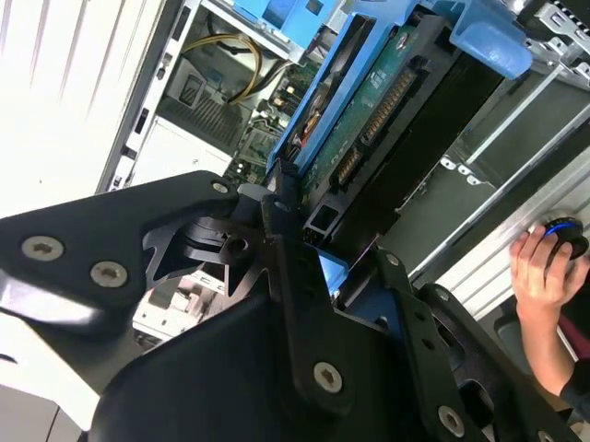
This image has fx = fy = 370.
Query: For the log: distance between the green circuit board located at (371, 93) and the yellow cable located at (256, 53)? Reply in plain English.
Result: About 0.32 metres apart.
